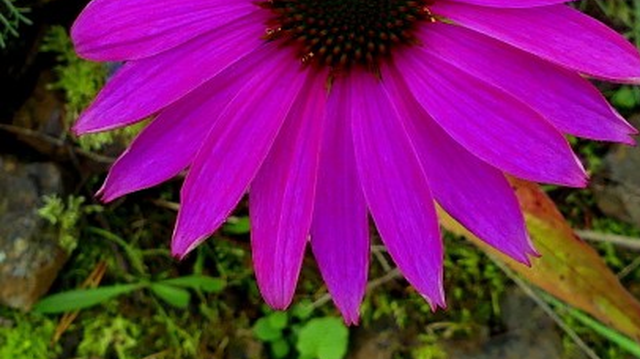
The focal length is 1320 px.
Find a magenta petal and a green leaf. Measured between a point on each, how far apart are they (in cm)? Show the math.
Magenta petal: pixel (339, 211), depth ≈ 21.6 cm
Green leaf: pixel (82, 298), depth ≈ 29.2 cm
Gap in the image plane ≈ 6.6 cm
Depth gap = 29.2 - 21.6 = 7.6 cm
Straight-line distance = √(gap in the image plane² + depth gap²) = √(6.6² + 7.6²) = 10.1 cm
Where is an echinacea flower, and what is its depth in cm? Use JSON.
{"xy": [360, 7], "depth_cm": 22.6}
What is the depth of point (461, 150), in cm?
21.6
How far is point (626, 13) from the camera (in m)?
0.310
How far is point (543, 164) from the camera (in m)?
0.207
